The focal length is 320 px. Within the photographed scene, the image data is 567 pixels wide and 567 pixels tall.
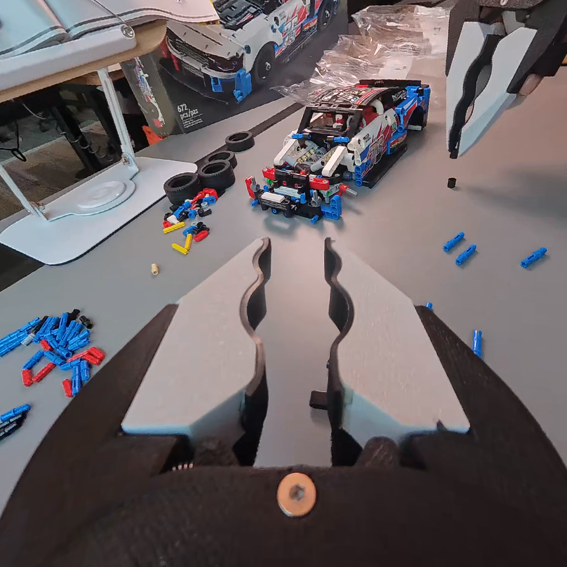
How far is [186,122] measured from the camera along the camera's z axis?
569 mm

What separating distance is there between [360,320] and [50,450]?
0.236 feet

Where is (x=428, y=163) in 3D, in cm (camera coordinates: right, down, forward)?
(16.8, -13.8, 35.5)

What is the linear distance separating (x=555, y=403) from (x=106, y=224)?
0.437 meters

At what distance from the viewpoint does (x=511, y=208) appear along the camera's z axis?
0.277 m

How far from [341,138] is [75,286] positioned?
0.301 m

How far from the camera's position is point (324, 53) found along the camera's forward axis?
20.60 inches

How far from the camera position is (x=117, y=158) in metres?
2.247

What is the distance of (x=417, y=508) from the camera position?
4.9 centimetres

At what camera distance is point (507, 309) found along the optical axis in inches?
8.28

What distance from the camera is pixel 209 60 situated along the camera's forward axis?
0.530 m

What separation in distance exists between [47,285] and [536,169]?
50.1 centimetres

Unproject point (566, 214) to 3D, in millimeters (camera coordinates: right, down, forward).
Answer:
(240, -60, 259)

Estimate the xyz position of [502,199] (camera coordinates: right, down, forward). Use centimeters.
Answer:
(20.6, -8.0, 28.9)

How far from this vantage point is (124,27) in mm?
338

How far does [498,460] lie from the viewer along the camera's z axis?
5.8cm
